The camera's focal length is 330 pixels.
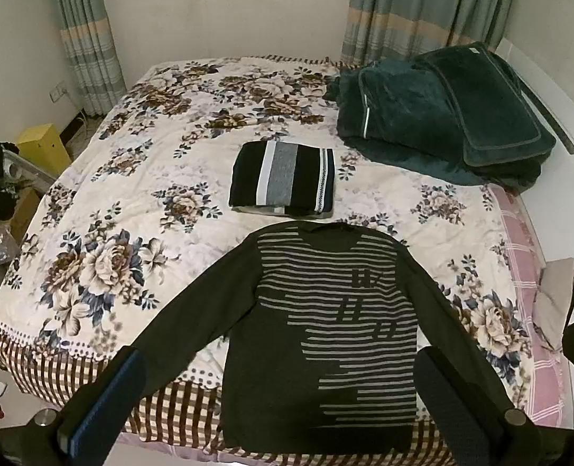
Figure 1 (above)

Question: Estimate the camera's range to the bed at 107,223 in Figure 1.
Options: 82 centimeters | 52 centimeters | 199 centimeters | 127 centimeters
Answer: 82 centimeters

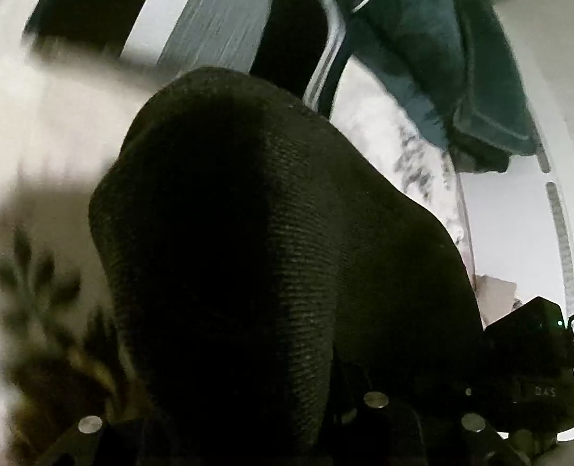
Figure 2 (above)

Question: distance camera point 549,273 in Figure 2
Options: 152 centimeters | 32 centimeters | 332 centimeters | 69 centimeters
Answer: 69 centimeters

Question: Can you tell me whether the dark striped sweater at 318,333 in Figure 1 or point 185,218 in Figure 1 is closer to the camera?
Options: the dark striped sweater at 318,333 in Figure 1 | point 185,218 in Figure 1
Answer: the dark striped sweater at 318,333 in Figure 1

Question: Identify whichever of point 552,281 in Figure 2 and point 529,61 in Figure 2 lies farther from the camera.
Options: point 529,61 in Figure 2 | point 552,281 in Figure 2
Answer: point 529,61 in Figure 2

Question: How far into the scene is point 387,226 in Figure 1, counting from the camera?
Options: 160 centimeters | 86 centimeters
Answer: 86 centimeters

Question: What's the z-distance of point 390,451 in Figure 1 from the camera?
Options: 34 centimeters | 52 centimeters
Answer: 52 centimeters

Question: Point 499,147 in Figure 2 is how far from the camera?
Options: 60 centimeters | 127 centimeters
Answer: 60 centimeters

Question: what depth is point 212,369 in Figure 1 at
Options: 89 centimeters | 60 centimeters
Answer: 60 centimeters

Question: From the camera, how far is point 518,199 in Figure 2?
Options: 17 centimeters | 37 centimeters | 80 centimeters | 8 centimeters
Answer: 80 centimeters

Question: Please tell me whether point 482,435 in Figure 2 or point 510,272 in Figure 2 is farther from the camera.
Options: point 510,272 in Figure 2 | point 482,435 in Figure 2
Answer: point 510,272 in Figure 2

